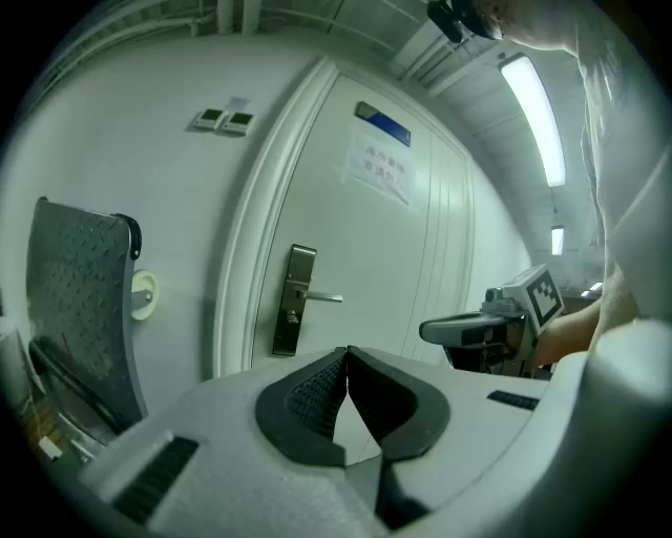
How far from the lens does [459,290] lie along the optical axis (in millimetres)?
730

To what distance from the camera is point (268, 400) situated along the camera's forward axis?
5.0 centimetres

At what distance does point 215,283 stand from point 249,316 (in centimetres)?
13.1

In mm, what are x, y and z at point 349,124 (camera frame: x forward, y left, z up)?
(492, -41, 566)

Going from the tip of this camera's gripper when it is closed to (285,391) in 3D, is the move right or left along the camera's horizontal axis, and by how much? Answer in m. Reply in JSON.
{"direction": "left", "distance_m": 0.031}

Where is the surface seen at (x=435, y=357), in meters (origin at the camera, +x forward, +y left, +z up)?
(0.685, -0.500, -0.461)

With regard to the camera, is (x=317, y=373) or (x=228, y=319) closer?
(x=317, y=373)

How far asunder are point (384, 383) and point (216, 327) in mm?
454

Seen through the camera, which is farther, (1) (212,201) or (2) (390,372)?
(1) (212,201)

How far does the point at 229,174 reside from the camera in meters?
0.364

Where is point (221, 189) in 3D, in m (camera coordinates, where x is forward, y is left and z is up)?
(0.359, 0.331, 0.224)

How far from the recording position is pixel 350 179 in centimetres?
50.0

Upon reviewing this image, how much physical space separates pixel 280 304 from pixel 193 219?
1.140 ft

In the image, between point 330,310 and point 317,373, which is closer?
point 317,373

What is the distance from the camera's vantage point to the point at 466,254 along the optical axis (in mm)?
743

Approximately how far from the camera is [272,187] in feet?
1.320

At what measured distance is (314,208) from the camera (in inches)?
18.18

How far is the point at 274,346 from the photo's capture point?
0.421 m

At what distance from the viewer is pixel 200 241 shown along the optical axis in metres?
0.347

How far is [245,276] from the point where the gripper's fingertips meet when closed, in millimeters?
380

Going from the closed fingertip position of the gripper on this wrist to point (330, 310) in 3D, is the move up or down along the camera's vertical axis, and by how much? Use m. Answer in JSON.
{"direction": "down", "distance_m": 0.077}

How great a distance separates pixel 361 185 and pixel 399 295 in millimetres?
431

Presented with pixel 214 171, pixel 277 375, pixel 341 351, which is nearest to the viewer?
pixel 277 375

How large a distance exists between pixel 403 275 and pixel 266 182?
0.564 m

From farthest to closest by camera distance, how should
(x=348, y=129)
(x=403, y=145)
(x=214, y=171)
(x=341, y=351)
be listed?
(x=403, y=145)
(x=348, y=129)
(x=214, y=171)
(x=341, y=351)

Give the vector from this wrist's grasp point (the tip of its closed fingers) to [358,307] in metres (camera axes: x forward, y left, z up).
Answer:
(0.413, -0.059, -0.076)

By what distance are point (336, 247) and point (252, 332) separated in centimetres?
35.8
